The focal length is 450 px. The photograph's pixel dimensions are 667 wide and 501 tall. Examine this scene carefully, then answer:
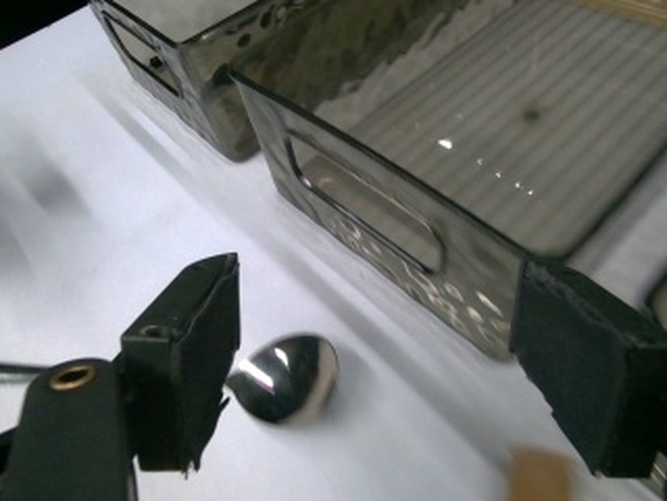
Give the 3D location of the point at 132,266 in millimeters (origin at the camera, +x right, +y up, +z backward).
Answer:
(-106, -8, -239)

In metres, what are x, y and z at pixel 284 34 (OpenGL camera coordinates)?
(-0.022, 0.098, -0.204)

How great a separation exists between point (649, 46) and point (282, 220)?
242mm

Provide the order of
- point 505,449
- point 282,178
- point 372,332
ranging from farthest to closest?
point 282,178
point 372,332
point 505,449

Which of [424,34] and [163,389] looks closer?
[163,389]

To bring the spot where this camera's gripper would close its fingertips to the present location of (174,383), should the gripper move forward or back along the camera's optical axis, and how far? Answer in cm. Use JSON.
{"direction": "back", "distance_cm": 4.6}

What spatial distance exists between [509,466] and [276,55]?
0.631 ft

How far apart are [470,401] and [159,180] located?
0.21 m

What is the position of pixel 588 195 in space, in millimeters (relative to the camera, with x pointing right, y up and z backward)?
(123, 27, -217)

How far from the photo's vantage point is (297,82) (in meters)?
0.22

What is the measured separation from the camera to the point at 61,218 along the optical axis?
0.883 feet

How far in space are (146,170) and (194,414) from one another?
0.24 meters

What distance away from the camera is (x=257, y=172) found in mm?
263

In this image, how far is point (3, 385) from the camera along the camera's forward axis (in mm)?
211

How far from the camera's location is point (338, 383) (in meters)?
0.18

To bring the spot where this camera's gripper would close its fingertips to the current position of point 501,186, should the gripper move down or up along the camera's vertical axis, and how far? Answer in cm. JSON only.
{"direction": "up", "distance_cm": 3.9}

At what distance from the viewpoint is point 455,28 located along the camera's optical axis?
290 mm

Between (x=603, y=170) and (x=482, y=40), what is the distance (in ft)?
0.42

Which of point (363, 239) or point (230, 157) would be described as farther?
point (230, 157)

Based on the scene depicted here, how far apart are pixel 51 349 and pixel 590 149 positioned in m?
0.29

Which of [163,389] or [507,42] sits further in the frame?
[507,42]

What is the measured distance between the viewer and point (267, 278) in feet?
0.72

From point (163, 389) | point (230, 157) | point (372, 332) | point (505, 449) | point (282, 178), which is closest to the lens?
point (163, 389)

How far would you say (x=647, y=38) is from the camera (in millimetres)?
274

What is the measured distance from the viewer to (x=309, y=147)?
7.09 inches

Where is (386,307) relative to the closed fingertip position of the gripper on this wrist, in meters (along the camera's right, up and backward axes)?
(0.015, -0.019, -0.087)

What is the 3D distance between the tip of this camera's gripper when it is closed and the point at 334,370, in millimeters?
65
